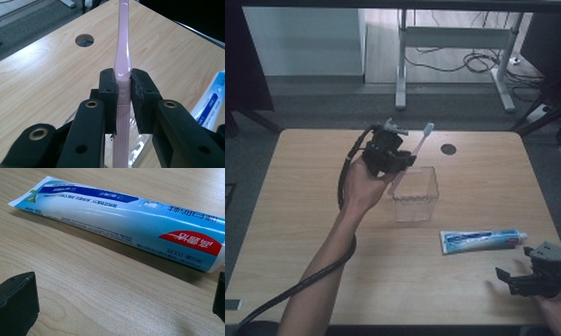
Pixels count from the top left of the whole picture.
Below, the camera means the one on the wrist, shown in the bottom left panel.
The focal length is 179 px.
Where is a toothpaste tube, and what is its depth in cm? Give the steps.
Location: (133, 226)
Edges: (134, 246), (146, 198)
Size in pixels = √((146 - 134)² + (246 - 198)²) = 49 px
Real size ≈ 3.6 cm
Depth = focal length · real size / size in pixels = 179 · 3.6 / 49 = 13.2 cm
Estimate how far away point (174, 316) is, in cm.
11.8
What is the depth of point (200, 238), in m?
0.112
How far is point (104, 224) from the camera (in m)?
0.139
